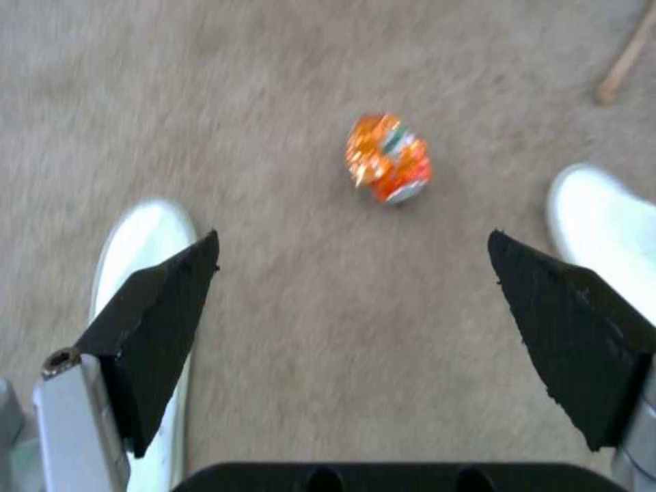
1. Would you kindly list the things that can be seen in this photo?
Crumpled shiny orange wrapper, carpet-like floor, two white rounded objects, wooden stick-like object, black-and-grey gripper
2. From the camera, how far is pixel <378, 163>?
34.0 cm
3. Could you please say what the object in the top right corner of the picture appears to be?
It appears to be the end of a light brown wooden stick or handle.
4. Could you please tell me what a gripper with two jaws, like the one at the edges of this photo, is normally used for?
Grasping and picking things up
5. What's the depth to the orange wrapper at pixel <389, 158>?
34.0 cm
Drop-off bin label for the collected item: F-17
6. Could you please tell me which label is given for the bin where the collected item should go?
F-17
7. Could you estimate how much farther pixel <128, 37> is from the camera than the floor at pixel <294, 356>?
13.0 cm
